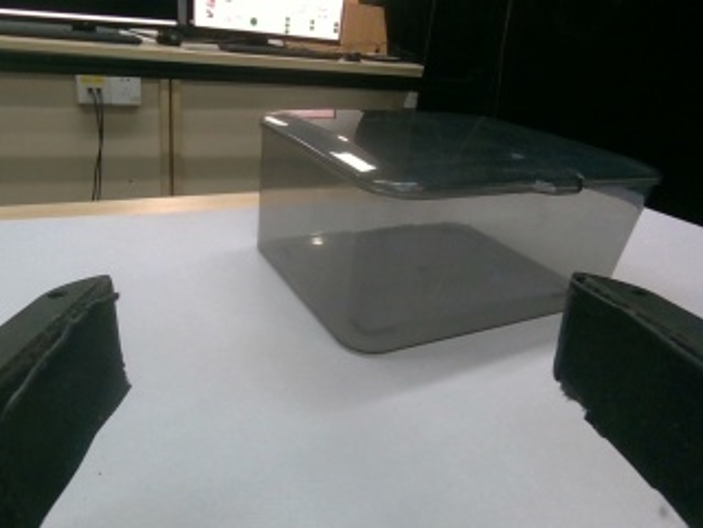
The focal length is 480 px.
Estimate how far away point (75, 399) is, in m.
0.072
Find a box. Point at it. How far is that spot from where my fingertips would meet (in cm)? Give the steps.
Where the fingertips would meet: at (331, 296), depth ≈ 11.4 cm
Box: at (440, 225), depth ≈ 24.3 cm
Forward = object depth - fingertip depth = 24.3 - 11.4 = 12.9 cm
Right of the fingertips ≈ 6.6 cm
Down from the fingertips ≈ -2.7 cm
Distance = √(forward² + right² + down²) = √(12.9² + 6.6² + (-2.7)²) = 14.7 cm
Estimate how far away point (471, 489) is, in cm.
19.6
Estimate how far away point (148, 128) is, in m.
1.447
